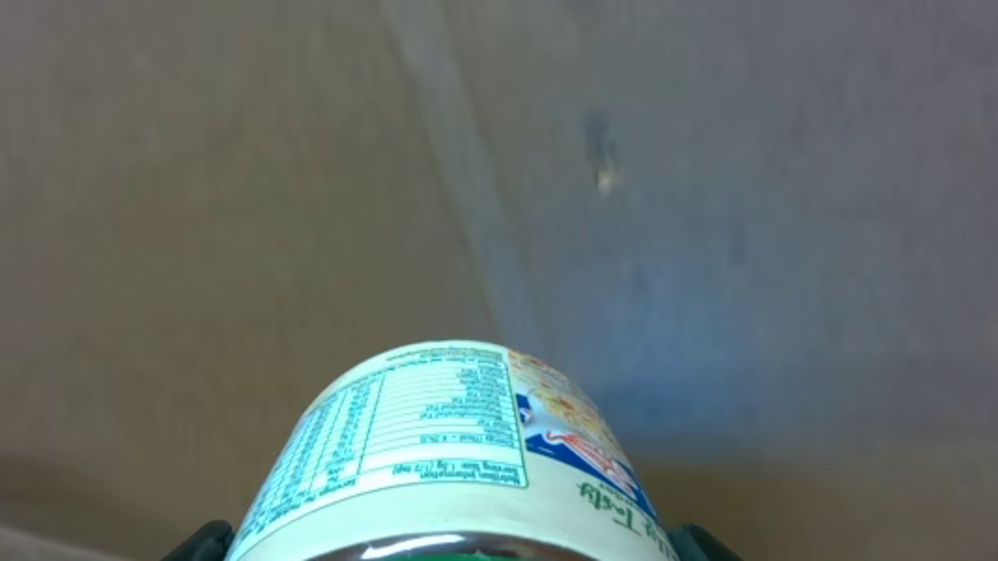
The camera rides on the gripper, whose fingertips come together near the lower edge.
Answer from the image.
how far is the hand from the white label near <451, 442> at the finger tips 1.0 inches
